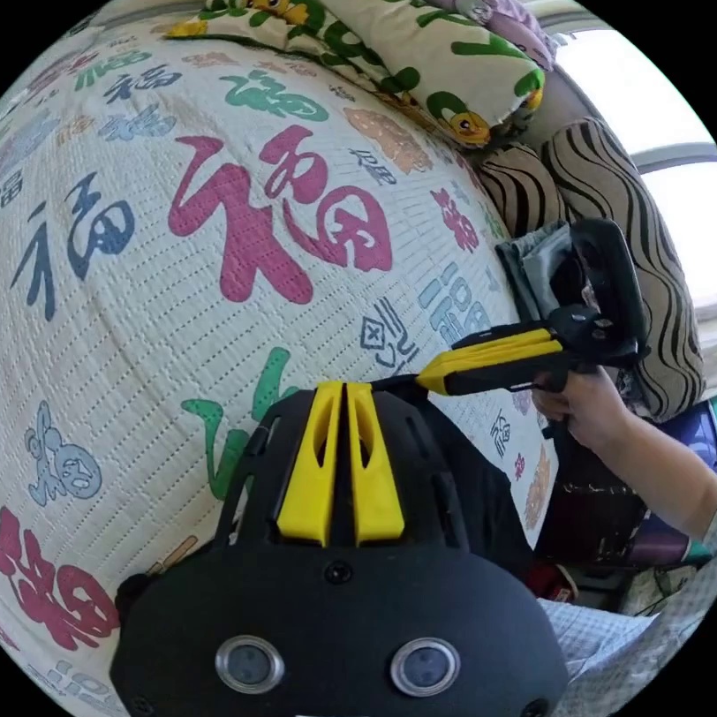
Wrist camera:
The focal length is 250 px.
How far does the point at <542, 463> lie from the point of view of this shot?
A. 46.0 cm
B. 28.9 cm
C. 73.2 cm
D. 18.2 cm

A

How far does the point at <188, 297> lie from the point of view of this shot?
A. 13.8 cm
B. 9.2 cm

A

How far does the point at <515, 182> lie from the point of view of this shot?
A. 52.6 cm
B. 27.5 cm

A

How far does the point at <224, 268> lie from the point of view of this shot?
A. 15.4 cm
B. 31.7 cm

A

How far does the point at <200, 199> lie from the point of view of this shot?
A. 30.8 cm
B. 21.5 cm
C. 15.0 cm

C

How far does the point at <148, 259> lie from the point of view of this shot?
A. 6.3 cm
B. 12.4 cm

B

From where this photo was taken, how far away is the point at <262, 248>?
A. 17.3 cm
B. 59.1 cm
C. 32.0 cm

A

